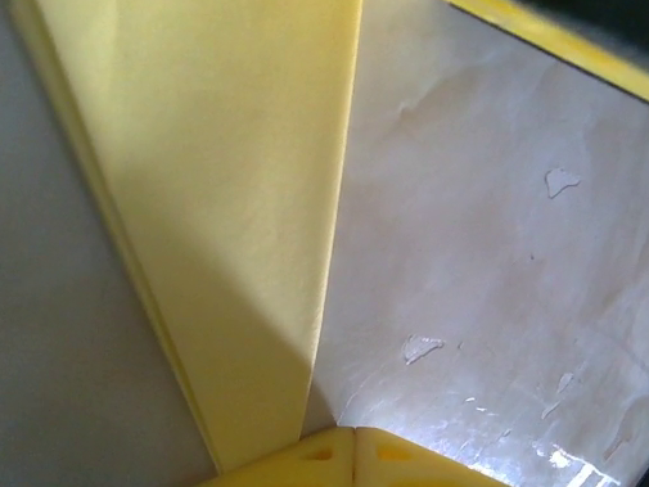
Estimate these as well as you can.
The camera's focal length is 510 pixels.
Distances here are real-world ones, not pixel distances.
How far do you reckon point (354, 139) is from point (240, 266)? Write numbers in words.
twenty-four millimetres
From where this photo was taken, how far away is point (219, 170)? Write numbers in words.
sixty-two millimetres
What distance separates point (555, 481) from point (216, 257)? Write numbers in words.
one hundred seventy-two millimetres
